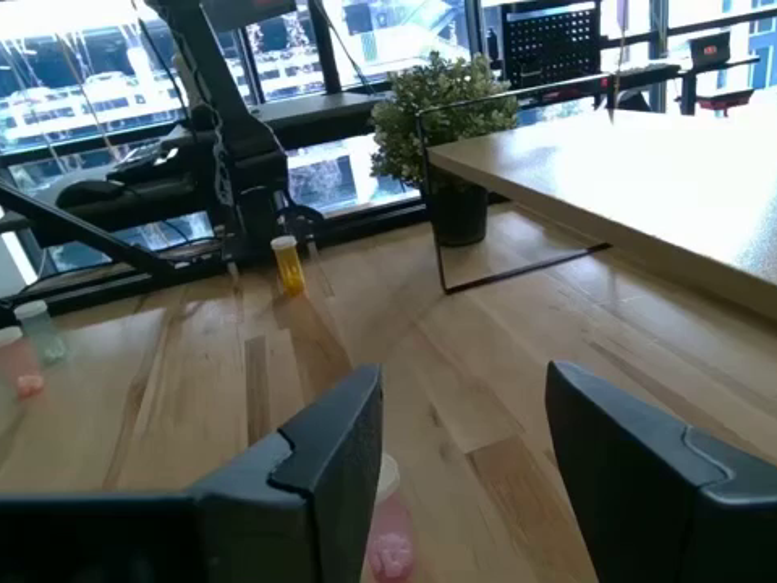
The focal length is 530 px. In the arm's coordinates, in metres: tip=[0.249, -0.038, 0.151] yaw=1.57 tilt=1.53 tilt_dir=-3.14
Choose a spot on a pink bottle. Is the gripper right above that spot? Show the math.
Pink bottle: pixel (386, 535)
Going straight down, the gripper lands: below the picture
Gap right in the picture: about -0.056 m
Gap up in the picture: about 0.116 m
Picture right, in the arm's axes = (cos(yaw), sin(yaw)) = (cos(1.57), sin(1.57)) = (0.001, 1.000)
Picture up, in the arm's axes = (-sin(yaw), cos(yaw)) = (-1.000, 0.001)
Move = gap right * picture right + gap up * picture up = -0.056 * (0.001, 1.000) + 0.116 * (-1.000, 0.001) = (-0.116, -0.056) m
Target = tip + move = (0.249, -0.038) + (-0.116, -0.056) = (0.133, -0.094) m
Distance to move = sqrt((-0.116)^2 + (-0.056)^2) = 0.129 m
Lined up (within 0.02 m)? 0.129 >= 0.02, so no
